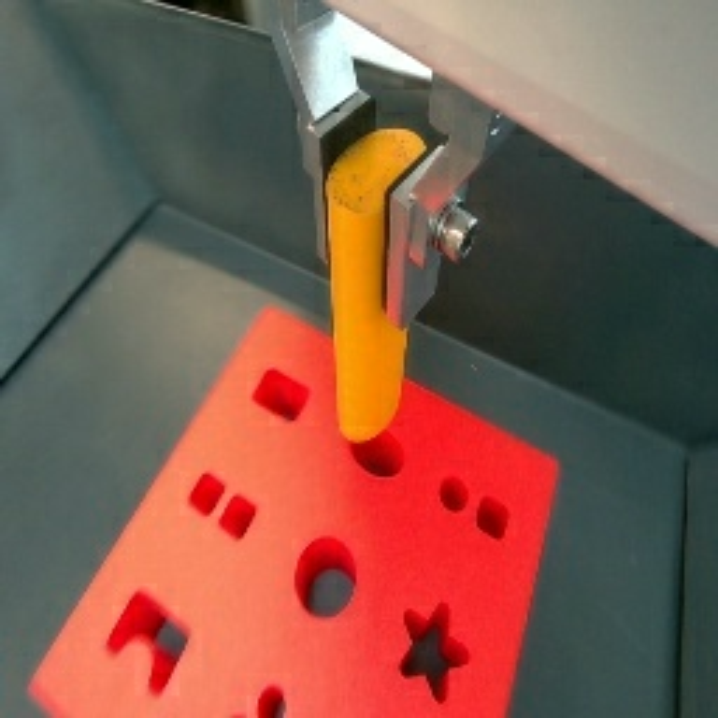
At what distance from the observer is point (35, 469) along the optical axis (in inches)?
13.65

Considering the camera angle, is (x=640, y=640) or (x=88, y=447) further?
(x=88, y=447)

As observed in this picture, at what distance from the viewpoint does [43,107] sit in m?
0.406

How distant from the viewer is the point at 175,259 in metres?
0.449

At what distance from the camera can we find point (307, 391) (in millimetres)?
319

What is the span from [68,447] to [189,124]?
0.241 m

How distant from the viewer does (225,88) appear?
1.232 ft

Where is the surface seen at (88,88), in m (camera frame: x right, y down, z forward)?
(-0.262, -0.203, 0.433)

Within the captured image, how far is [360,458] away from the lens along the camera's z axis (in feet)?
1.038

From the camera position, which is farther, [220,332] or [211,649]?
[220,332]

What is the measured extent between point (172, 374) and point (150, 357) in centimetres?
2.8

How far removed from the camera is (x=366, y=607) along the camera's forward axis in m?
0.249

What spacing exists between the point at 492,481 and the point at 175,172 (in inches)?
15.10

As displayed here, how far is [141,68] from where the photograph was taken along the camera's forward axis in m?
0.401

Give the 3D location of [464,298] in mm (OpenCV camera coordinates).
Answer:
(96, -38, 372)

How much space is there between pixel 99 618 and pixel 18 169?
31.9 centimetres

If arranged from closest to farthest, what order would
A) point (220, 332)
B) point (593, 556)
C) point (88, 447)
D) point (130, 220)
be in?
point (593, 556) < point (88, 447) < point (220, 332) < point (130, 220)

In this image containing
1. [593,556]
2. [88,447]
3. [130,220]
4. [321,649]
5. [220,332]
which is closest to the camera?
[321,649]

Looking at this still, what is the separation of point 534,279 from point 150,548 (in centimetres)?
30.5

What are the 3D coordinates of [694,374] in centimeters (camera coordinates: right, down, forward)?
(24.6, 0.8, 31.1)

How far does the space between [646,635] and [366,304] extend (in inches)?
10.97

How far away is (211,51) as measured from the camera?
1.192 ft

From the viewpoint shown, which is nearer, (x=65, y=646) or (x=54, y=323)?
(x=65, y=646)
